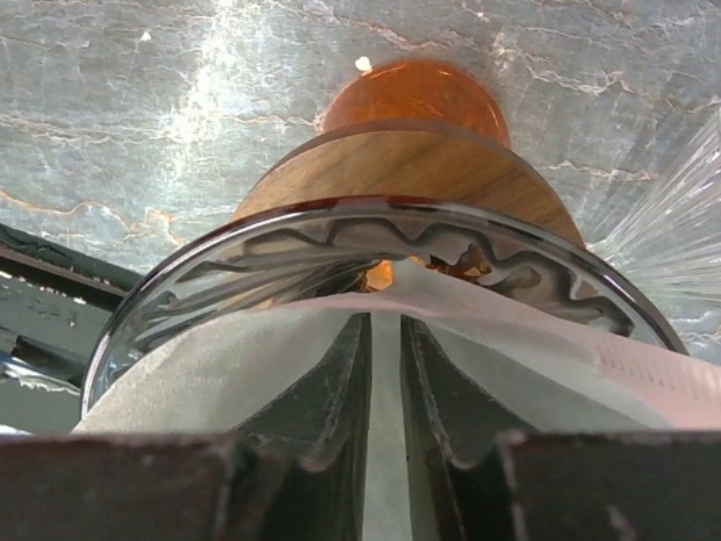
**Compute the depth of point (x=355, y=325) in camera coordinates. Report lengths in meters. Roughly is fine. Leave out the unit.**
0.12

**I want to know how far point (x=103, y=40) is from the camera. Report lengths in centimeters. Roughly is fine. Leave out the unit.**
27

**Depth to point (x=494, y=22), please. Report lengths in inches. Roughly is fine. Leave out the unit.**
10

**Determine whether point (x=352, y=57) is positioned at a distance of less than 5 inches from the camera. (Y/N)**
N

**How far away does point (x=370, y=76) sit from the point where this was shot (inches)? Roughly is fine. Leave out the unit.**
10

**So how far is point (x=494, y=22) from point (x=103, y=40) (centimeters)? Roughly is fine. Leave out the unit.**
17

